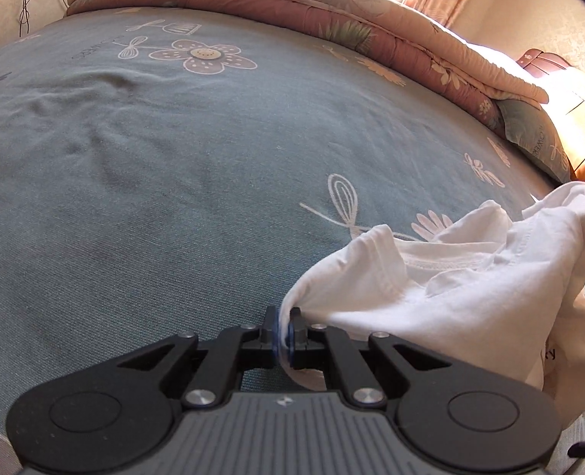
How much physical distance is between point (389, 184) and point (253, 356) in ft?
0.81

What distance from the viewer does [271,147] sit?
0.26m

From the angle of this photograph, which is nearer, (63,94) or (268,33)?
(63,94)

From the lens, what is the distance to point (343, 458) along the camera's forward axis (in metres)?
0.04

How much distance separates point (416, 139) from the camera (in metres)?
0.40

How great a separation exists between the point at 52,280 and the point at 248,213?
143 millimetres

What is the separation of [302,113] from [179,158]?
0.17 m

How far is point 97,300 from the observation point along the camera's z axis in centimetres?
13.2

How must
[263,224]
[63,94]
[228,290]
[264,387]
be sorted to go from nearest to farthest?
[264,387]
[228,290]
[263,224]
[63,94]

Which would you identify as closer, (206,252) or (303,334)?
(303,334)

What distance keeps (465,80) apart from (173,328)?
41.82 inches

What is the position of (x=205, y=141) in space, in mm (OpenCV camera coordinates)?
(-77, -87, 237)

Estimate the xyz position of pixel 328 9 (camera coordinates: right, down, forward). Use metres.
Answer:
(0.113, -0.679, 0.639)

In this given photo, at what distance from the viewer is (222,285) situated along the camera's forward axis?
164 millimetres

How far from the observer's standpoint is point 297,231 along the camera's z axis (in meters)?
0.21

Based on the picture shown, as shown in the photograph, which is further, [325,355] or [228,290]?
[228,290]

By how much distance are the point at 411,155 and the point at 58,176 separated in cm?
40.3

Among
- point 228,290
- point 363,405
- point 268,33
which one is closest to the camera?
point 363,405

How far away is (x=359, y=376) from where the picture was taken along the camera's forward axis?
0.225ft

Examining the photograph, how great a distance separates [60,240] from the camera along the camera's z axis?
14.1 centimetres

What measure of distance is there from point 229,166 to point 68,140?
0.16 m

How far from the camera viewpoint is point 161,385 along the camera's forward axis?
61 millimetres

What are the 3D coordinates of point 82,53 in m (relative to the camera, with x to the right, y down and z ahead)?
(-0.351, -0.317, 0.304)
